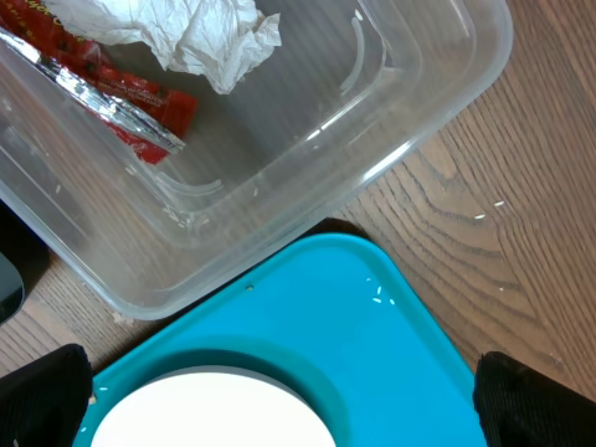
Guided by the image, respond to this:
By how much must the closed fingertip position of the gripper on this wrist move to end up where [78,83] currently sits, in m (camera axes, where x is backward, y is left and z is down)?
(-0.092, 0.100, -0.100)

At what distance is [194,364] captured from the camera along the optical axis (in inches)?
11.46

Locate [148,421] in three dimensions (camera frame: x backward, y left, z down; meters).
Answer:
(-0.282, 0.107, 0.141)

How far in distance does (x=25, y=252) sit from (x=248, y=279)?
5.57 inches

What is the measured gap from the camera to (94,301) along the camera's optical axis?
0.905 ft

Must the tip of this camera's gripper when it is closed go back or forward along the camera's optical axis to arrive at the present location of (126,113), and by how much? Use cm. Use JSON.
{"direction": "forward", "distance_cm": 10.1}

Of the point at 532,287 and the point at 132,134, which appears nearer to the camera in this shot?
the point at 132,134

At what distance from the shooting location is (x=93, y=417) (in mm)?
293

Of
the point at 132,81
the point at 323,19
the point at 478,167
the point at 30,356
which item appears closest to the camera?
the point at 132,81

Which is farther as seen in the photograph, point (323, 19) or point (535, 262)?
point (535, 262)

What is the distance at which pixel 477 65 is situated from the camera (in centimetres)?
24.5

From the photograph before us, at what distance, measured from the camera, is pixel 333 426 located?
0.32 metres

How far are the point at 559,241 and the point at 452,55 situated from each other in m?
0.15

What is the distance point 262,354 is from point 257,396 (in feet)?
0.10

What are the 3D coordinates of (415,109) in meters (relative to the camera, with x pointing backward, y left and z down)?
(-0.250, -0.072, -0.070)

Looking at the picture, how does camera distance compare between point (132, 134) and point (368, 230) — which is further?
point (368, 230)

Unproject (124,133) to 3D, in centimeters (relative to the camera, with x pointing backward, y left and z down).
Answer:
(-21.3, 9.3, -4.8)

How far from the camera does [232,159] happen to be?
9.86 inches

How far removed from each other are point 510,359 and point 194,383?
237 mm

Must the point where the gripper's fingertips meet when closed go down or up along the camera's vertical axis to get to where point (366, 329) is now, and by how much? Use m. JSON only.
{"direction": "down", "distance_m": 0.043}

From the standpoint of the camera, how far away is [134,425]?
0.28 metres

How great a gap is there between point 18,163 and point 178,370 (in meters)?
0.17

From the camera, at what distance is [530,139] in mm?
261

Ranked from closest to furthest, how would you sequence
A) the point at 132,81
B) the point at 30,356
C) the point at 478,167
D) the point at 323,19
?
the point at 132,81, the point at 323,19, the point at 478,167, the point at 30,356

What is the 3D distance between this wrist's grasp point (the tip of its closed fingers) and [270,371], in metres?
0.22

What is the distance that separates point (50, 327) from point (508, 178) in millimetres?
332

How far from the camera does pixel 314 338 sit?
292mm
